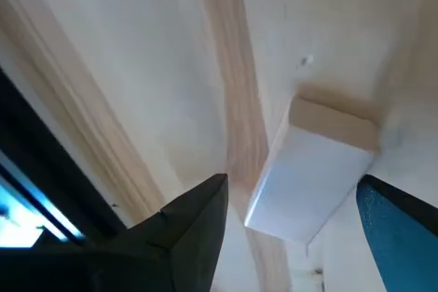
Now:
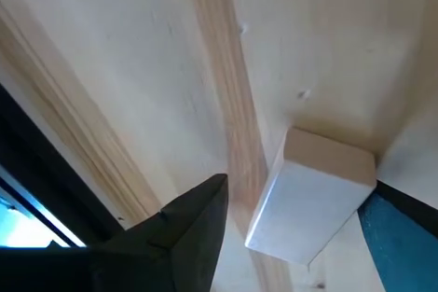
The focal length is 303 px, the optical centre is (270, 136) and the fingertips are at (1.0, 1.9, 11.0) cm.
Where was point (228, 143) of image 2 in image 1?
[228, 119]
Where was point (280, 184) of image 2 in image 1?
[283, 157]
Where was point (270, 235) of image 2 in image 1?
[269, 215]
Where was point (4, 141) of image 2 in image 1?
[3, 125]
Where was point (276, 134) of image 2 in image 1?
[278, 106]
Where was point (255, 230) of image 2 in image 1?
[254, 210]
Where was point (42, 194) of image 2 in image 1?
[41, 182]
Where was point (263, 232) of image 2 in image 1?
[261, 211]
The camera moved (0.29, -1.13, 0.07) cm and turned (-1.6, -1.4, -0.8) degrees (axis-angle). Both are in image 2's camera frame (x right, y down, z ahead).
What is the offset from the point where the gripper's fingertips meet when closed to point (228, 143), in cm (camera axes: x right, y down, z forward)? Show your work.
Match in image 1: (228, 119)
Lens distortion: small
Without the rotation = (228, 119) rotated by (1.6, 1.4, 0.8) degrees = (236, 110)
Parallax in y = 110 − 143 = -33 px
Pixels from centre = 110 − 136 = -26 px
Depth = (focal length × move down − pixels from centre × move ahead) / parallax = (303 × (-1.13) − (-26) × 0.07) / (-33) = (-342.39 − (-1.82)) / (-33) = -340.57 / (-33) = 10.3 cm
Right of the camera = (x − centre x) × depth / focal length = (228 − 270) × 10.3 / 303 = -1.4 cm
Down from the camera = (y − centre y) × depth / focal length = (143 − 136) × 10.3 / 303 = 0.2 cm
Offset = (right, down, depth) − fingertips = (-1.4, 0.2, 10.3) − (1.0, 1.9, 11.0) = (-2.4, -1.7, -0.7) cm
Is that point where the fingertips would close? no
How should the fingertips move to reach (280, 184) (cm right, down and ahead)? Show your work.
Match in image 1: (283, 157)
Lens distortion: small
Without the rotation = (283, 157) rotated by (1.6, 1.4, 0.8) degrees = (290, 149)
Parallax in y = 149 − 184 = -35 px
Pixels from centre = 149 − 136 = 13 px
Depth = (focal length × move down − pixels from centre × move ahead) / parallax = (303 × (-1.13) − 13 × 0.07) / (-35) = (-342.39 − 0.91) / (-35) = -343.3 / (-35) = 9.8 cm
Right of the camera = (x − centre x) × depth / focal length = (280 − 270) × 9.8 / 303 = 0.3 cm
Down from the camera = (y − centre y) × depth / focal length = (184 − 136) × 9.8 / 303 = 1.6 cm
Offset = (right, down, depth) − fingertips = (0.3, 1.6, 9.8) − (1.0, 1.9, 11.0) = (-0.7, -0.3, -1.2) cm
Is that point where the fingertips would close? yes
